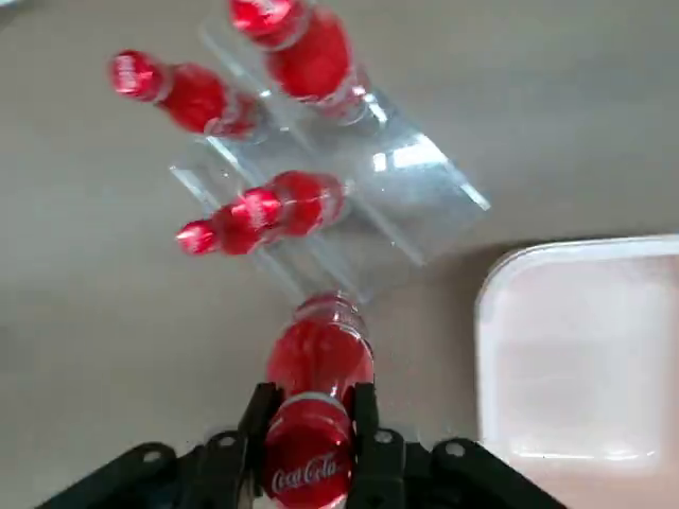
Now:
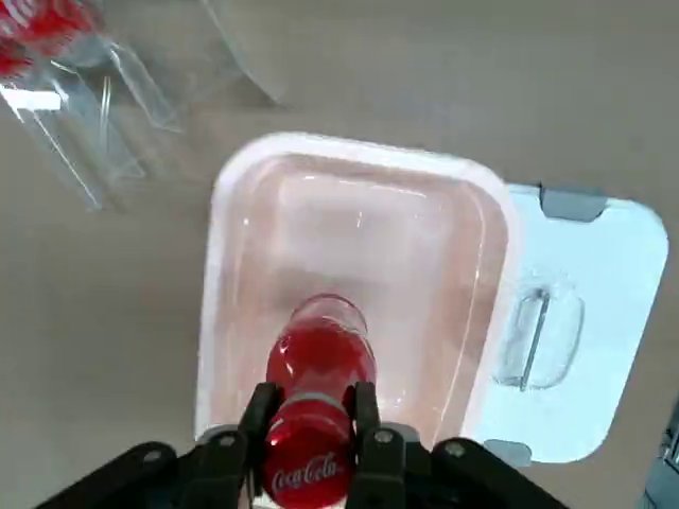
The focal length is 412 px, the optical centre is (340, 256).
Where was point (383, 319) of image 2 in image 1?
[618, 376]
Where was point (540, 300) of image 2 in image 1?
out of view
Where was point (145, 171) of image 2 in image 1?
[367, 285]
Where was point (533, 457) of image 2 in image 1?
out of view
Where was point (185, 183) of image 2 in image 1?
[402, 288]
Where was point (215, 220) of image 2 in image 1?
[486, 331]
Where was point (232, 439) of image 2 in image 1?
on the gripper
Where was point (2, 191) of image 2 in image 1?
[254, 325]
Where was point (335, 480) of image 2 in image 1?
moved
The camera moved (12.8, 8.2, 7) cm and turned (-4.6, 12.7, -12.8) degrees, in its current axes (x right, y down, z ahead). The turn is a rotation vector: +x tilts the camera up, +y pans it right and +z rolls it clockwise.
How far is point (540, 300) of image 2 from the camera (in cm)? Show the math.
Match in image 1: out of view, so can't triangulate
Depth ≈ 45.4 cm
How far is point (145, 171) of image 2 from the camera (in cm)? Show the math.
Match in image 1: (367, 285)
Lens distortion: small
With the camera's turn undone = (367, 285) rotated by (4.6, -12.7, 12.8) degrees = (272, 247)
Shift in x = 272 − 145 = 127 px
Pixels from centre = 272 − 340 = -68 px
Depth = (focal length × move right − pixels from centre × move ahead) / shift = (412 × 12.8 − (-68) × 7) / 127 = (5273.6 − (-476)) / 127 = 5749.6 / 127 = 45.3 cm
